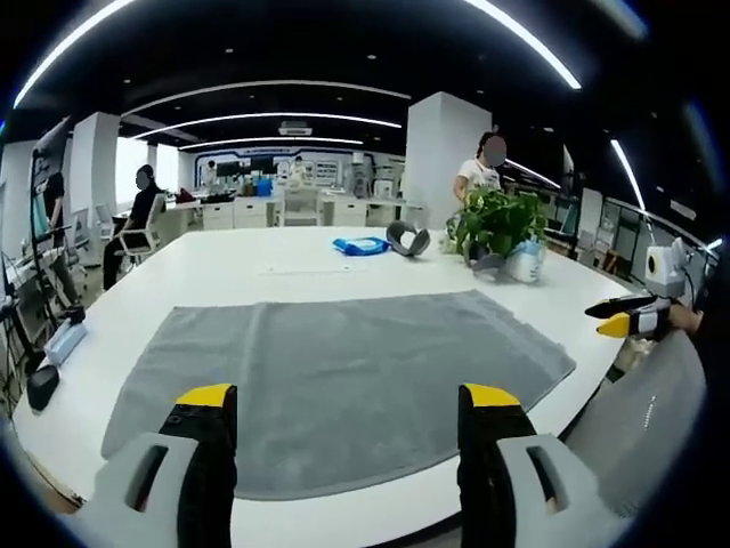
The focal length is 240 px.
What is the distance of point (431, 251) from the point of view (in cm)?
89.1

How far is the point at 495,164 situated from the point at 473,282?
1.44 metres

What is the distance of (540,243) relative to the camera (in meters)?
0.64

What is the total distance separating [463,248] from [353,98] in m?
4.52

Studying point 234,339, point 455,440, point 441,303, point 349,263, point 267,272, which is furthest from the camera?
point 349,263

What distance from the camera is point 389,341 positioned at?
36.2 cm

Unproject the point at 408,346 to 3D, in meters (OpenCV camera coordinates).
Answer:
(0.079, 0.105, 0.352)

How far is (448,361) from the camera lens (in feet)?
1.06

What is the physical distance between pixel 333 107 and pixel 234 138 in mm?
3077

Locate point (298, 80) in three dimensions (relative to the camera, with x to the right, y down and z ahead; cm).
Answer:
(-95.8, -319.6, 287.1)

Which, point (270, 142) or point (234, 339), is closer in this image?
point (234, 339)

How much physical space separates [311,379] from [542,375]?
1.154 ft

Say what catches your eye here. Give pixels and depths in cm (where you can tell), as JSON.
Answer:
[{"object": "white table", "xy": [228, 274], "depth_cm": 55.6}, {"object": "grey towel", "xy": [342, 377], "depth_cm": 28.4}, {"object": "potted plant", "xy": [499, 223], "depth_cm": 67.0}, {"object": "dark headset", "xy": [407, 239]}, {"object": "blue cloth", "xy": [362, 244], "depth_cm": 80.1}]

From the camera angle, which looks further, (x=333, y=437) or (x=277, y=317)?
(x=277, y=317)

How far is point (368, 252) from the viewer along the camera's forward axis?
30.74 inches

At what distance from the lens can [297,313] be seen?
420 mm

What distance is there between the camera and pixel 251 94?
10.662ft

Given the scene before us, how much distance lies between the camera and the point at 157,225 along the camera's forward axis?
2.30 meters
